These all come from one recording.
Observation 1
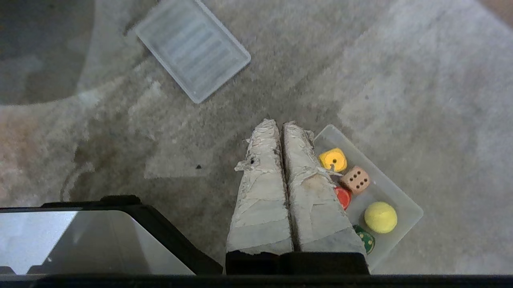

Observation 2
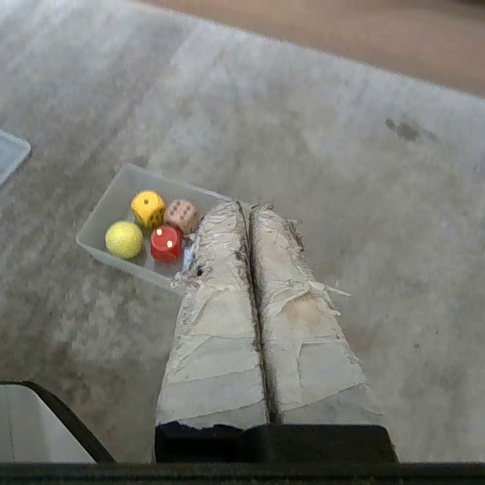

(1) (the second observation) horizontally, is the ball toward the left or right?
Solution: left
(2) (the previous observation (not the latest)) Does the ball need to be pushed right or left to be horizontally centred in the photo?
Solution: left
